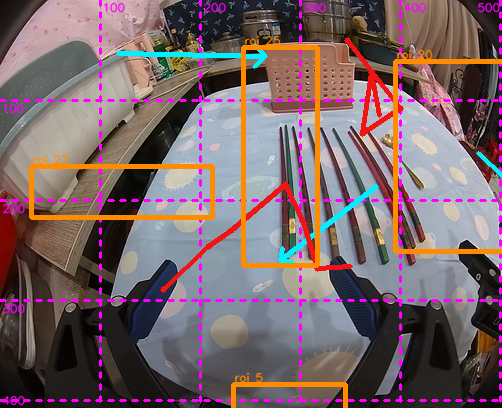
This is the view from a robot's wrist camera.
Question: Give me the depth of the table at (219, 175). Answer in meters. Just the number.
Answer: 0.279

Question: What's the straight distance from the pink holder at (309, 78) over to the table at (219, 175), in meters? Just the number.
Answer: 0.259

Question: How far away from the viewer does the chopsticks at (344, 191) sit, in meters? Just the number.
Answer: 0.220

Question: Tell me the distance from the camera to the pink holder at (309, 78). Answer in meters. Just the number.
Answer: 0.307

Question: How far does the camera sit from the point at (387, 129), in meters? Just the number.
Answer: 0.285

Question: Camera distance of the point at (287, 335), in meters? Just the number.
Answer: 0.140

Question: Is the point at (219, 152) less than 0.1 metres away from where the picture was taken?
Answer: no

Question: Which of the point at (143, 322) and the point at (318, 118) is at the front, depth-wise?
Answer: point at (143, 322)

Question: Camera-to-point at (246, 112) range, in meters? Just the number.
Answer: 0.397

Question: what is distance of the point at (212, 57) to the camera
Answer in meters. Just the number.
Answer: 0.719

